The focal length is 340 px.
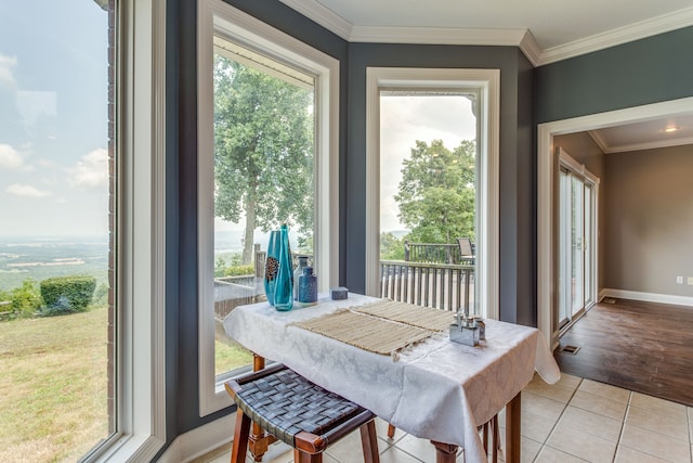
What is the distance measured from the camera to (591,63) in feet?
8.59

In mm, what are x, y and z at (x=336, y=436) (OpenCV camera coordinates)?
(-32, 642, 1072)

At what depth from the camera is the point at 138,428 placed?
4.89 feet

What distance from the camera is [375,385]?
1.12 metres

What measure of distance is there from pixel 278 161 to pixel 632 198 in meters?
6.07

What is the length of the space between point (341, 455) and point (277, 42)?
2.32 meters

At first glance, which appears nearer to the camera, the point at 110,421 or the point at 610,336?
the point at 110,421

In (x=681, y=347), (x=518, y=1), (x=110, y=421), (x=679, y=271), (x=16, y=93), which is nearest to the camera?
(x=16, y=93)

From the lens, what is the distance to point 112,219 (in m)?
1.45

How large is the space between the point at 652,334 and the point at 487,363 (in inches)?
160

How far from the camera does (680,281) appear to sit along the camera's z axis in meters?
5.11

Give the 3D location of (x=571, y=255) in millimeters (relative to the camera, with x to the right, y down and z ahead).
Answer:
(2786, 295, 4242)

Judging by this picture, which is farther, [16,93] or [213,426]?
[213,426]

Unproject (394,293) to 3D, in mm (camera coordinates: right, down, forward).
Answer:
(388, 497, 2752)

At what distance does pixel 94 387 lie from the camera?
136 centimetres

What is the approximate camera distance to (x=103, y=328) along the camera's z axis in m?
1.40

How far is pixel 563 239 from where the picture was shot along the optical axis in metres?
4.06

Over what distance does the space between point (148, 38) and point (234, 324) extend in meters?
1.34

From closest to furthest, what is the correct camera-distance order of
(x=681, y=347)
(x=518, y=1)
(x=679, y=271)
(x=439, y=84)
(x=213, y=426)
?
(x=213, y=426), (x=518, y=1), (x=439, y=84), (x=681, y=347), (x=679, y=271)

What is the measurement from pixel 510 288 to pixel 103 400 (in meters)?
2.52

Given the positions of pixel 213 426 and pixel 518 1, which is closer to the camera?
pixel 213 426

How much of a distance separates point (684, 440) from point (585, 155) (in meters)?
3.58

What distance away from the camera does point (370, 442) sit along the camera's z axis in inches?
56.1
